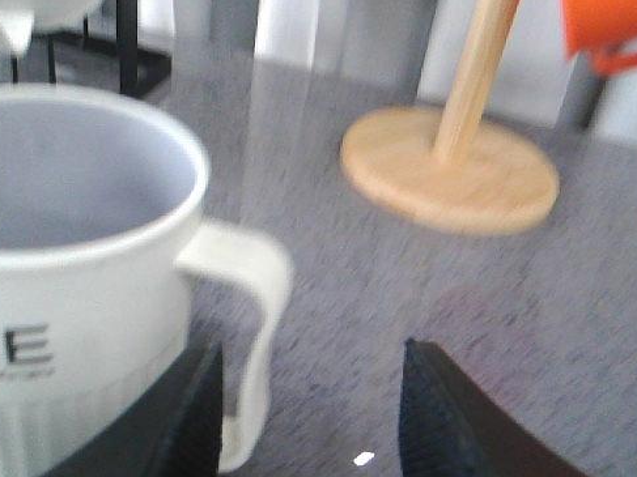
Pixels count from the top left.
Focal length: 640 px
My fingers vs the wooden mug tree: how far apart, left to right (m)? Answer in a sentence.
For the fingers to line up with the wooden mug tree, the hand should shift 0.077 metres to the right.
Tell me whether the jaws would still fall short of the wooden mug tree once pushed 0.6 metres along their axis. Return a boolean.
false
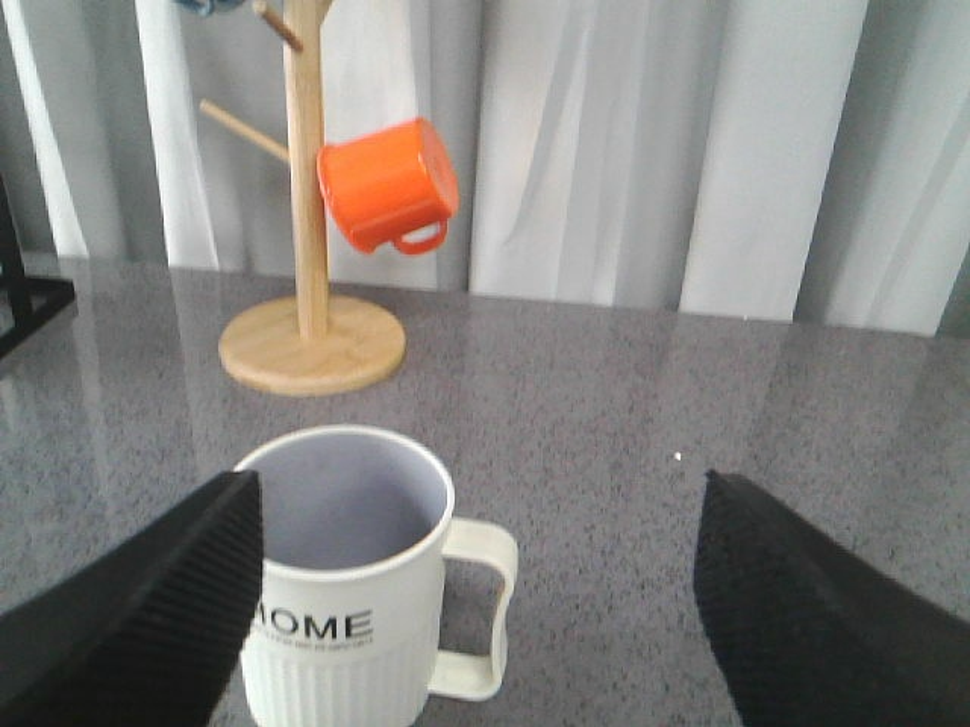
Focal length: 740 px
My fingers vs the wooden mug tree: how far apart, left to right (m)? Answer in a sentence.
For the fingers to line up with the wooden mug tree, the hand should shift 0.123 metres to the left.
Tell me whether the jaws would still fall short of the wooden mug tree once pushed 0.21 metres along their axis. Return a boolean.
true
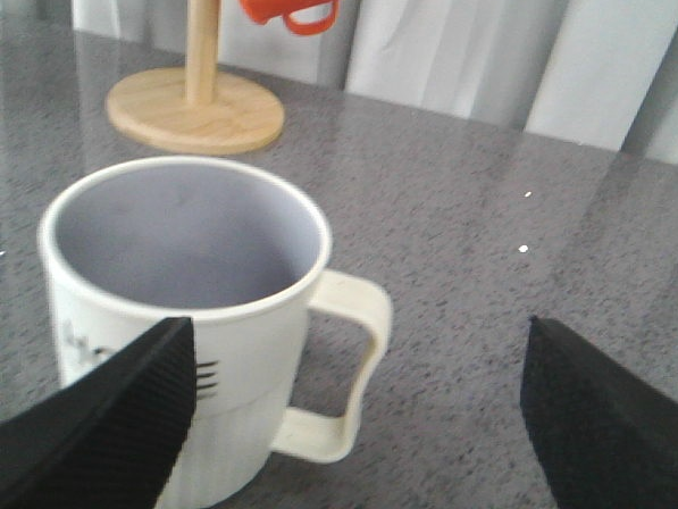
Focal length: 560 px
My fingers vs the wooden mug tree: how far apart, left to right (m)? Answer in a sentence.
For the fingers to line up with the wooden mug tree, the hand should shift 0.133 metres to the left.
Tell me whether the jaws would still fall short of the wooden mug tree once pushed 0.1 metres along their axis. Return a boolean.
true
